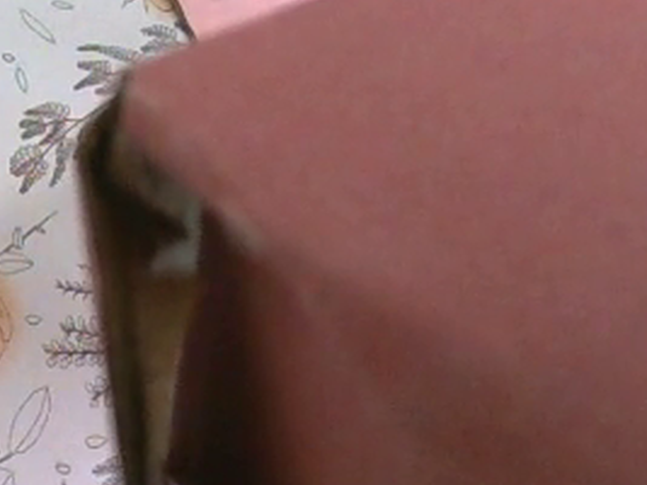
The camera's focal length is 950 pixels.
| camera-to-spot at pixel [61, 238] distance | 26.0 cm |
| the spot at pixel [23, 323] depth estimate | 24.3 cm |
| the spot at pixel [37, 258] range from camera | 25.2 cm |
| sensor-to-spot at pixel [54, 437] distance | 23.9 cm |
